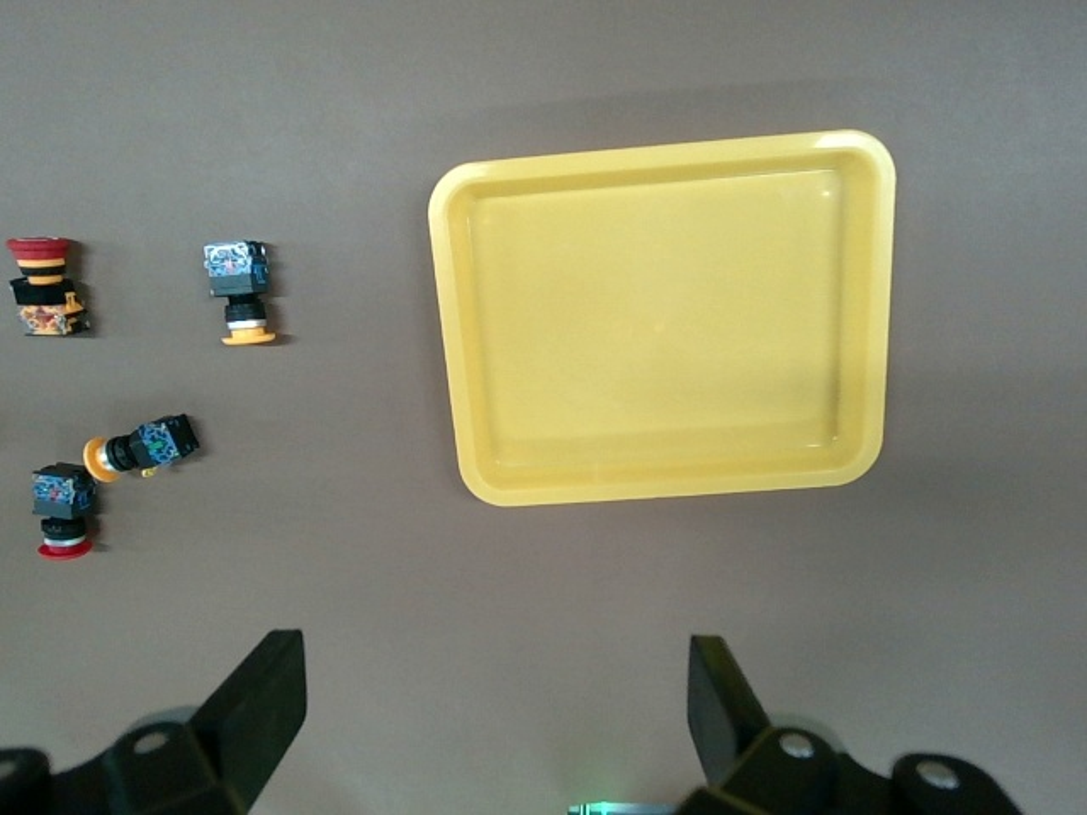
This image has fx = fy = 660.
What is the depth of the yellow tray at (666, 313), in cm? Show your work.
Physical size: about 32.7 cm
Opposite edges: (444, 340), (886, 303)
Size in pixels = sqrt((886 - 444)^2 + (340 - 303)^2) = 444 px
Distance from the camera = focal length * physical size / size in pixels = 660 * 32.7 / 444 = 48.6 cm
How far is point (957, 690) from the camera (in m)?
0.589
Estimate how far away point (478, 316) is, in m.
0.518
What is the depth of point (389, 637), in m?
0.600
